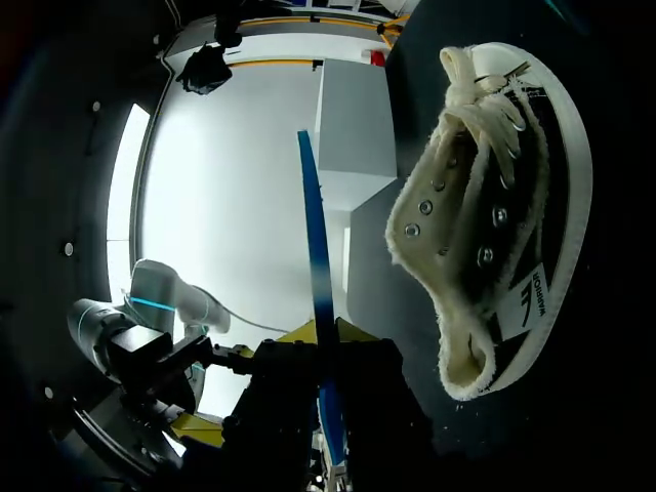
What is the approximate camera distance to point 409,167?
0.309m

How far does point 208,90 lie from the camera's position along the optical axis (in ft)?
3.364

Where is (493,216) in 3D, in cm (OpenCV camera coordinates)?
(6.6, -1.1, 6.8)

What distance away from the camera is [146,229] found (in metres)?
1.489

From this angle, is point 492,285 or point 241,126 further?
point 241,126

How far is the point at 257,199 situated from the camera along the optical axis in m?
1.562

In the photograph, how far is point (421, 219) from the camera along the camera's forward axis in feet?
0.431

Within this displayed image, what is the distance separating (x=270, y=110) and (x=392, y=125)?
1.579m

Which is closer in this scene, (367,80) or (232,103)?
(367,80)

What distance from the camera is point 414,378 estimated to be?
0.251m

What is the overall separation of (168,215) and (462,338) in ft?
6.769

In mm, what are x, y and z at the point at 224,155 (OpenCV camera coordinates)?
(-849, -717, 1512)

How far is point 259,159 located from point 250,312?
47.79 inches

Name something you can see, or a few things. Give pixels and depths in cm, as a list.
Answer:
- shoe (492, 226): 6.9 cm

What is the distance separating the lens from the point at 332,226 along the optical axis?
1652 millimetres

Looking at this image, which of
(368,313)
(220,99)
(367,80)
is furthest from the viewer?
(220,99)

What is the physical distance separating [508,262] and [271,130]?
180.7cm

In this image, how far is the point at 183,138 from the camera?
146.2 centimetres
